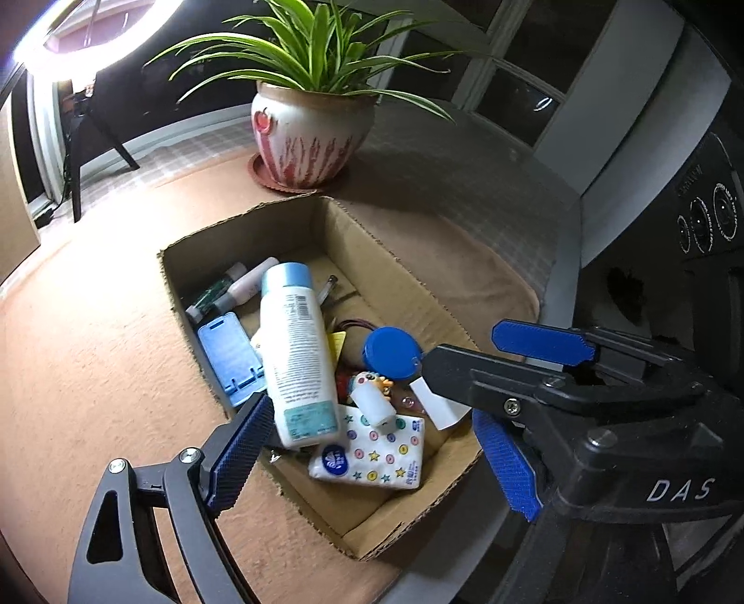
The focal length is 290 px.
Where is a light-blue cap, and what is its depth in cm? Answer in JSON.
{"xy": [287, 276], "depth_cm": 23.5}
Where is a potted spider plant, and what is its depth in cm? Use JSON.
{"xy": [311, 135], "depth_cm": 30.0}
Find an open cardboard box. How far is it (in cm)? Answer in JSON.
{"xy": [399, 274], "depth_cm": 26.6}
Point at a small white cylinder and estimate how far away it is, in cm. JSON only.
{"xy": [374, 404], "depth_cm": 21.0}
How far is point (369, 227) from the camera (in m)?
0.372
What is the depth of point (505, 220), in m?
0.528
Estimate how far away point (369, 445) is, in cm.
20.0
